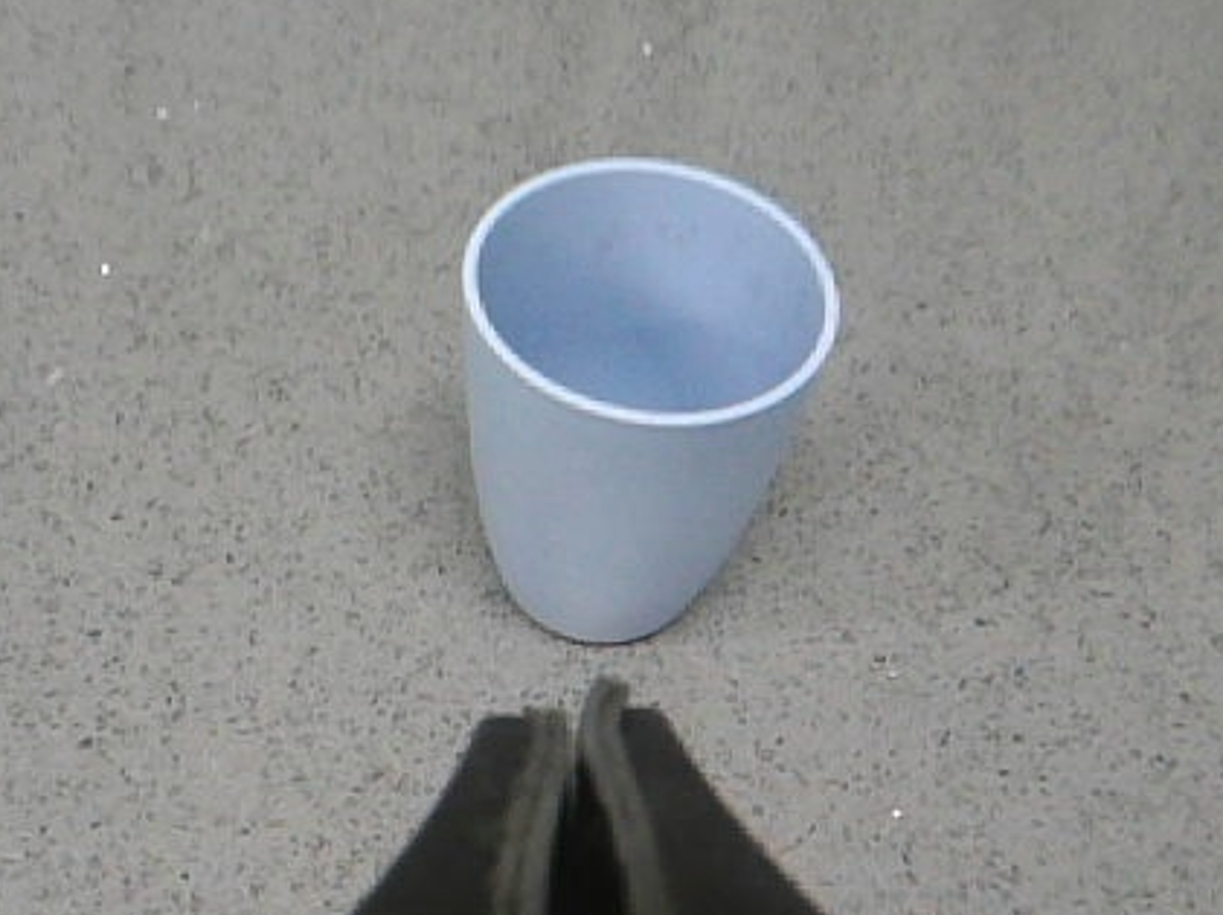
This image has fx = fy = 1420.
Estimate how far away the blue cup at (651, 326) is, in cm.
34.8
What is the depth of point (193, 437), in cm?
39.1
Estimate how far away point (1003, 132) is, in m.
0.51
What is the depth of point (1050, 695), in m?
0.37
